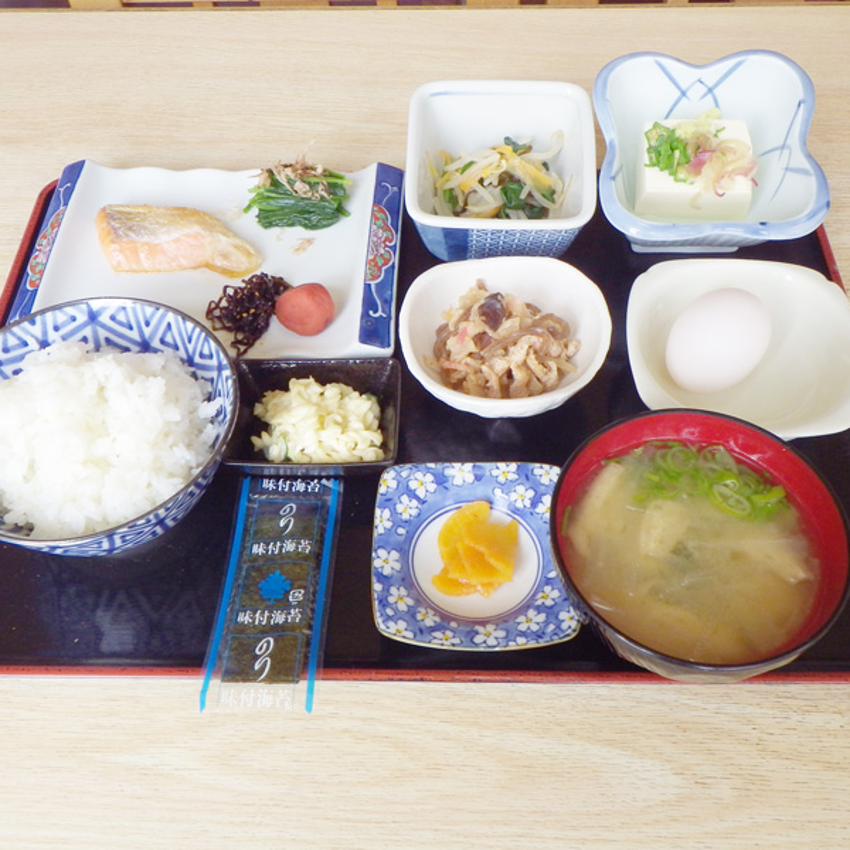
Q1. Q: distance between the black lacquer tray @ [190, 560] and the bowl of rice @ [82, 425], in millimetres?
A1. 70

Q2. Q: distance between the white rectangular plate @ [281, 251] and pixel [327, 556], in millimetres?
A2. 183

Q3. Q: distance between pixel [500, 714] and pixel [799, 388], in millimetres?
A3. 192

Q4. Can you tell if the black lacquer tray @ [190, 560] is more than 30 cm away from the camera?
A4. Yep.

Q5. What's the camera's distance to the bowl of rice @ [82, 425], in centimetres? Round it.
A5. 36

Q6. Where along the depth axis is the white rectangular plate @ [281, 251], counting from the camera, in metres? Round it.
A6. 0.47

